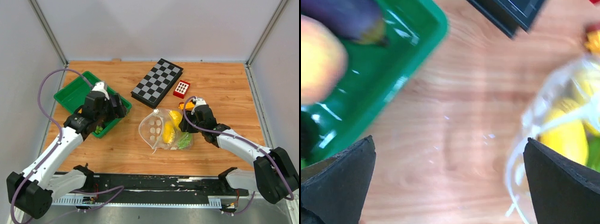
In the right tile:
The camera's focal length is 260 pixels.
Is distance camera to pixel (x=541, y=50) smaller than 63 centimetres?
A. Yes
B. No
A.
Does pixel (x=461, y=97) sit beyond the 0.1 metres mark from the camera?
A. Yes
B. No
A.
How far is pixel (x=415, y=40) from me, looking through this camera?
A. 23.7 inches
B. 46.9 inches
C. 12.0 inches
C.
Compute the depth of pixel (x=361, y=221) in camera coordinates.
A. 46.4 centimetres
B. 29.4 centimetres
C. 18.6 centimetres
B.
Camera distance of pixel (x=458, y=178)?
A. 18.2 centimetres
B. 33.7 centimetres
B.
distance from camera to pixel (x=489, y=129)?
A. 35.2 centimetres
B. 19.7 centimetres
A.
